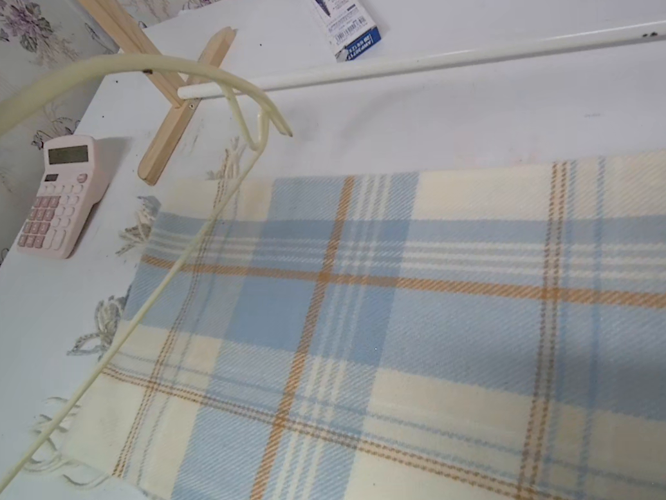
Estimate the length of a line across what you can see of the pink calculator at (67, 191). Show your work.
True size ≈ 14.6 cm
Endpoints: (50, 257), (83, 135)
Apparent size = √((83 − 50)² + (257 − 135)²) = 126 px
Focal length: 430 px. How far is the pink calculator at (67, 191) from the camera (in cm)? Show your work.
Depth = focal length × true size ÷ apparent size = 430 × 14.6 ÷ 126 = 49.8 cm
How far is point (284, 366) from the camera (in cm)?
30.2
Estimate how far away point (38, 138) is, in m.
0.679
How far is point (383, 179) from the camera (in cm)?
33.1
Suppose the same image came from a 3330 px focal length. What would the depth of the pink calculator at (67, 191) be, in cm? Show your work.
Depth = focal length × true size ÷ apparent size = 3330 × 14.6 ÷ 126 = 385.9 cm
